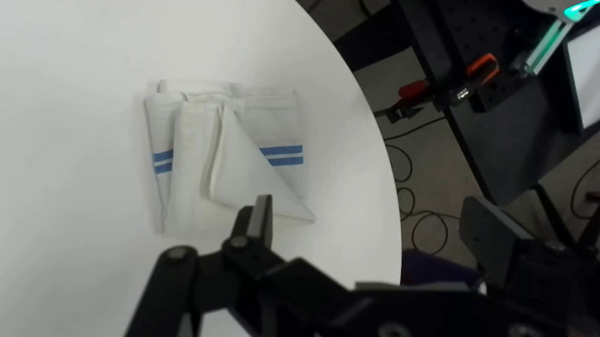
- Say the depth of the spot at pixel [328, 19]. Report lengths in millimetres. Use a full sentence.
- From where the picture was taken, the spot at pixel [328, 19] is about 1239 millimetres away.
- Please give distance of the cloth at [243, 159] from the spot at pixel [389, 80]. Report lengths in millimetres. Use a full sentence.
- The vector from the cloth at [243, 159] to the spot at pixel [389, 80] has a length of 1070 millimetres.
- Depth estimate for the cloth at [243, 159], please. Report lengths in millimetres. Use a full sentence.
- From the lens, the cloth at [243, 159] is about 432 millimetres away.
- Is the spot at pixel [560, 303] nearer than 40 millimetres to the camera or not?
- No
